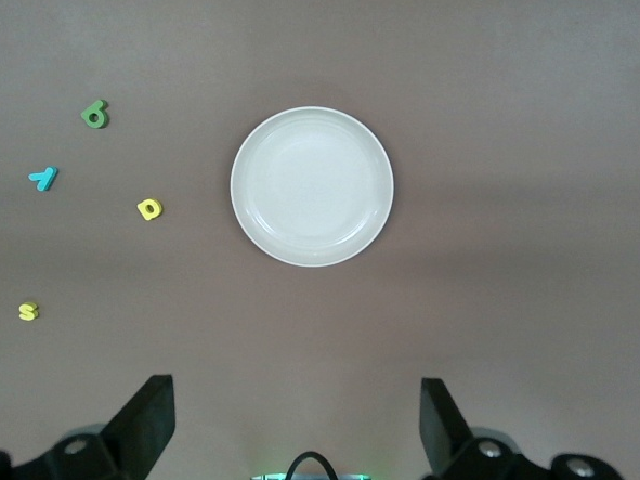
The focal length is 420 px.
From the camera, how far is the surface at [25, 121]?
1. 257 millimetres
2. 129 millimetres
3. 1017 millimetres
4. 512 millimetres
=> 4. 512 millimetres
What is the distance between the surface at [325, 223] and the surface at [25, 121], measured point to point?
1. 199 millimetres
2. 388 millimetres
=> 2. 388 millimetres
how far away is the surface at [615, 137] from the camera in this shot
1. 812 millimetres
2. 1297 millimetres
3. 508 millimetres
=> 3. 508 millimetres
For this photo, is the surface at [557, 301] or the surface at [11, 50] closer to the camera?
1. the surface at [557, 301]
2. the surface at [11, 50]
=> 2. the surface at [11, 50]
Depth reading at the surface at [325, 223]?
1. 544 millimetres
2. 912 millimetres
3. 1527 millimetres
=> 1. 544 millimetres
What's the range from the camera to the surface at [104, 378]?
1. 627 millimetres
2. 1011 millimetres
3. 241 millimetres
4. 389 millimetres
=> 1. 627 millimetres
